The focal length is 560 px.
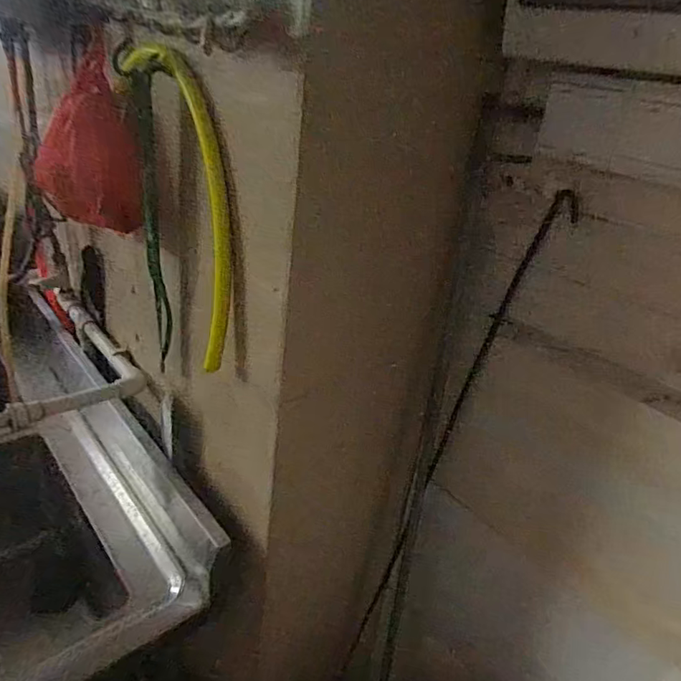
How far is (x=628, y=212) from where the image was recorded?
0.61 metres

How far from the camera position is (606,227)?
632 mm

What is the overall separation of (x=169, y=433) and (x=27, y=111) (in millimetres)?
584

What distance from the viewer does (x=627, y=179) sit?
1.951 ft

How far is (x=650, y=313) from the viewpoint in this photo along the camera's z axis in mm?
620

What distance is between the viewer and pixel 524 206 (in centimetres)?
68.6

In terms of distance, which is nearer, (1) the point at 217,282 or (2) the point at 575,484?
(1) the point at 217,282

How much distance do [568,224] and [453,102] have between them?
0.20 meters

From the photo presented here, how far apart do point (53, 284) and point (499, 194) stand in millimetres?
899

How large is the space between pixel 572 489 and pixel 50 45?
1.12 m

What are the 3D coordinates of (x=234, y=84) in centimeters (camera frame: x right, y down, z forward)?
(-11.4, -27.5, 59.8)

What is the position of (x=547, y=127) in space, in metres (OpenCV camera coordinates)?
(0.235, -0.242, 0.631)

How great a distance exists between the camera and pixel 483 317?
75.8 cm

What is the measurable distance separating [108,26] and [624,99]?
0.62 metres

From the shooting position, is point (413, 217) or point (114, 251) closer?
point (413, 217)

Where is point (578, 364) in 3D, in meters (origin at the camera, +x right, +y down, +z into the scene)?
(0.301, 0.030, 0.704)

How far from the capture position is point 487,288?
744 millimetres

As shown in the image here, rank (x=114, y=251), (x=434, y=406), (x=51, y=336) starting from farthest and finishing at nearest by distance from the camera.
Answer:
(x=51, y=336) → (x=114, y=251) → (x=434, y=406)

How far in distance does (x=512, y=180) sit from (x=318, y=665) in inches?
35.19

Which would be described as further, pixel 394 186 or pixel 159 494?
pixel 159 494

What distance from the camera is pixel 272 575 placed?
94.8cm

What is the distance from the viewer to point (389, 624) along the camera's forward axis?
0.97 metres

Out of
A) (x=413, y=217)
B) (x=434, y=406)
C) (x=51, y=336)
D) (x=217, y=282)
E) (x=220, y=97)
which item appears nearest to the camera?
(x=220, y=97)
